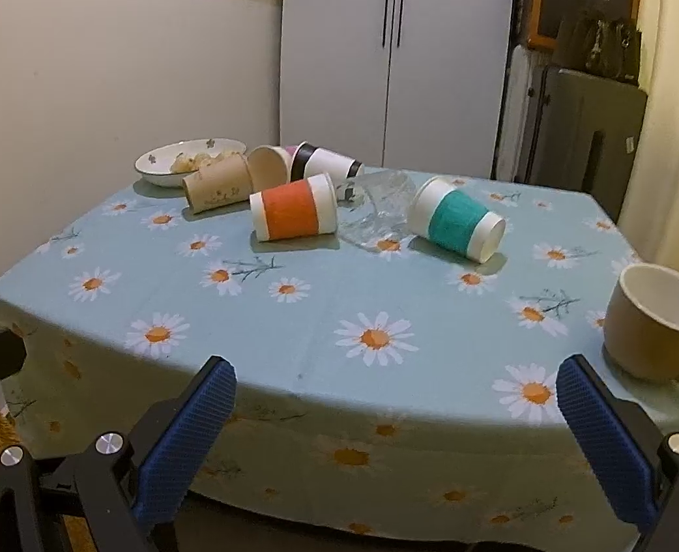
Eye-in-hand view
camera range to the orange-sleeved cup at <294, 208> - 42 cm
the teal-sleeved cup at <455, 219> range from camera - 40 cm
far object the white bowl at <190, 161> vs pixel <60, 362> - the white bowl at <190, 161>
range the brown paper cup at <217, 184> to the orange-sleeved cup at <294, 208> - 14 cm
